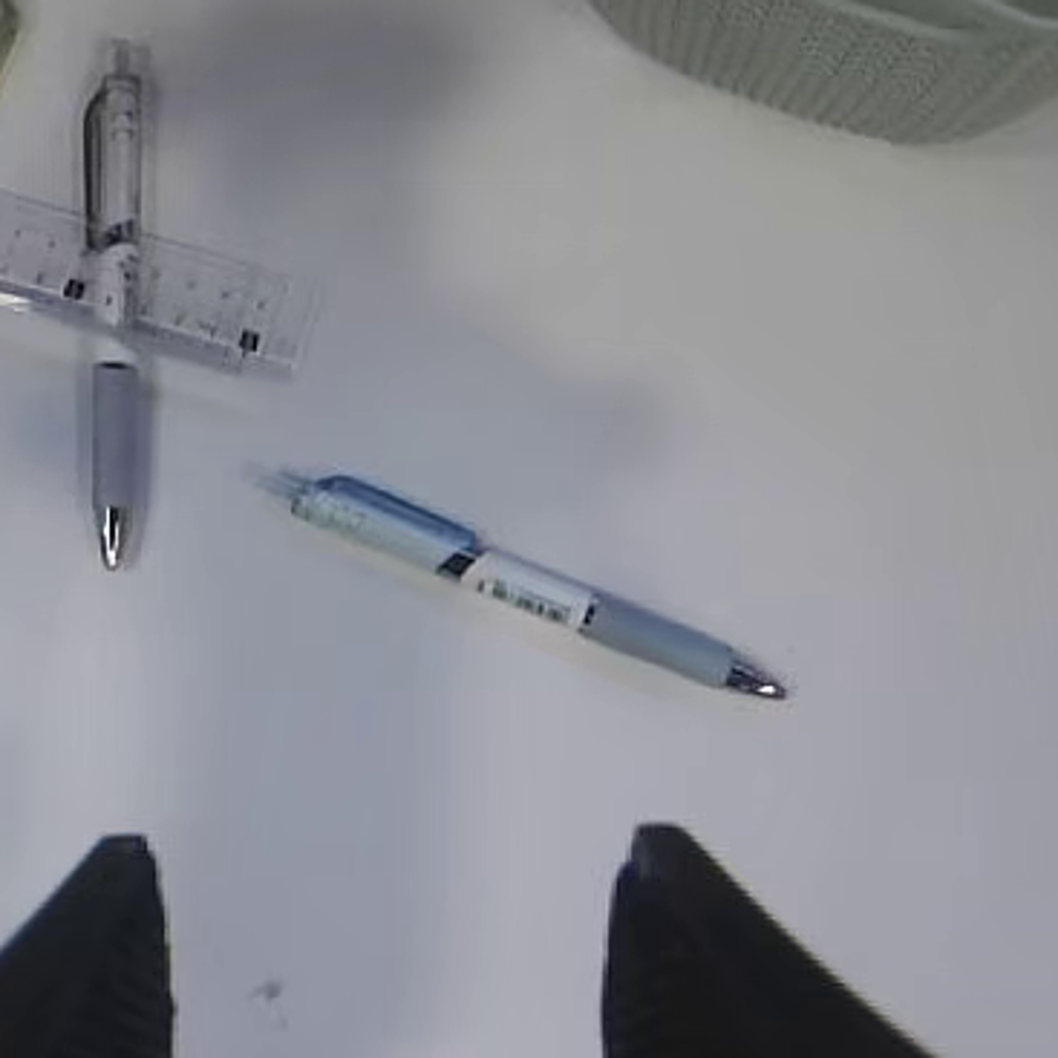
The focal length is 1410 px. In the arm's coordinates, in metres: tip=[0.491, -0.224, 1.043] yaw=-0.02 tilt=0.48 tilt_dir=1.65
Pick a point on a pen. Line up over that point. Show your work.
Pen: pixel (341, 505)
Where the gripper would land: (406, 720)
Error right in the image ≈ -0.017 m
Error up in the image ≈ 0.057 m
Image right, in the arm's axes = (cos(yaw), sin(yaw)) = (cos(-0.02), sin(-0.02)) = (1.000, -0.020)
Image up, in the arm's axes = (-sin(yaw), cos(yaw)) = (0.020, 1.000)
Move = error right * image right + error up * image up = -0.017 * (1.000, -0.020) + 0.057 * (0.020, 1.000) = (-0.016, 0.057) m
Target = tip + move = (0.491, -0.224) + (-0.016, 0.057) = (0.475, -0.167) m
Distance to move = sqrt((-0.016)^2 + 0.057^2) = 0.059 m
Already lined up (within 0.02 m)? 0.059 >= 0.02, so no
